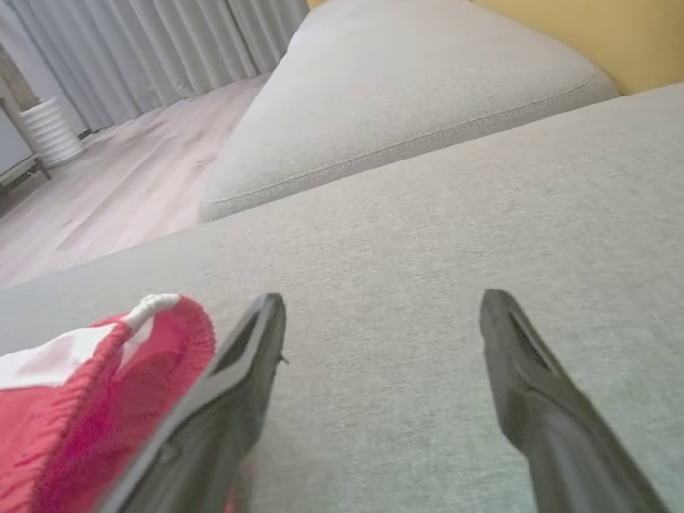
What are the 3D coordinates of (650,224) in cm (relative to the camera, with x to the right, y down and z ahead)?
(15.0, -1.6, 22.6)

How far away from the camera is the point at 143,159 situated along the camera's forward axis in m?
2.552

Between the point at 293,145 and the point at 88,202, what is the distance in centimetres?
189.4

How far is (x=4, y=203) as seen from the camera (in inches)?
111.59

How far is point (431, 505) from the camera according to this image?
0.155 meters

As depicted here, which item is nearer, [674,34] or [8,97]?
[674,34]

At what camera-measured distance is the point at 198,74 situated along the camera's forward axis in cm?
367.9

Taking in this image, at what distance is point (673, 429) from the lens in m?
0.146

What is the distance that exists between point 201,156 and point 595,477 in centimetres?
228.8

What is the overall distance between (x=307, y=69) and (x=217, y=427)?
0.959m

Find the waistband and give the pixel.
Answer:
(119,367)

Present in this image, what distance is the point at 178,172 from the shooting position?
2.097 meters

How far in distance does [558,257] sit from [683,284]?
0.176 ft

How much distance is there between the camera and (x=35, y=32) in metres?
3.576

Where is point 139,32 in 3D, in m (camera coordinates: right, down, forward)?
(-1.431, -1.584, 3.549)

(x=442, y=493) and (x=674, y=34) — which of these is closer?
(x=442, y=493)

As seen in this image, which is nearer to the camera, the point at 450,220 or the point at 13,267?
the point at 450,220

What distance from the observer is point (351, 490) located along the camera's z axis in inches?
6.61
